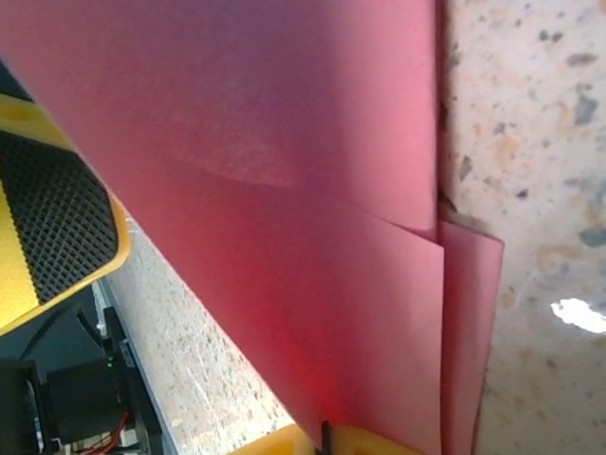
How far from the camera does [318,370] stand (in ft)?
0.29

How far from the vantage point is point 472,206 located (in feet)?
0.21

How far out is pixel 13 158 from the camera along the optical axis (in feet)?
0.28

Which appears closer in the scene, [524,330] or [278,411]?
[524,330]

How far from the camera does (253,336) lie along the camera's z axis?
85mm

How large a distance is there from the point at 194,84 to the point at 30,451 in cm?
42.8

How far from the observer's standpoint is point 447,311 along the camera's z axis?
0.229 ft

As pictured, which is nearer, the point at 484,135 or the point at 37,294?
the point at 484,135

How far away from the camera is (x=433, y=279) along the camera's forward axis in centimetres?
7.0

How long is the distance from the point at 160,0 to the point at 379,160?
0.113 ft

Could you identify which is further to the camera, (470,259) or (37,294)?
(37,294)

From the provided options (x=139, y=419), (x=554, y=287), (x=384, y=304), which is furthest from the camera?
(x=139, y=419)

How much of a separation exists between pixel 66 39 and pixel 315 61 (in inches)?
1.23

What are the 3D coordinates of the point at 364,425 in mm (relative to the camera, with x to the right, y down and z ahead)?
(10, 33, 88)

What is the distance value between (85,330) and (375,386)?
50.6cm

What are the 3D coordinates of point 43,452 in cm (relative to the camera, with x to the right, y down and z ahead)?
(-20.3, 17.7, 41.5)

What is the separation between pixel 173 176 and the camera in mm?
76

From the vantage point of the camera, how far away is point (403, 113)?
6.8 cm

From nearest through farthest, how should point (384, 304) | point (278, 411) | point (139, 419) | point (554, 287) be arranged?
point (554, 287) < point (384, 304) < point (278, 411) < point (139, 419)

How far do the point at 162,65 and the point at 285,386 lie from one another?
2.05 inches

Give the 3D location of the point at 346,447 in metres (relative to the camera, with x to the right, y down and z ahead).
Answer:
(0.007, 0.033, 0.078)

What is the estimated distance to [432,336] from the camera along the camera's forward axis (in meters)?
0.07

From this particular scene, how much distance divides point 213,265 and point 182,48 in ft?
0.10
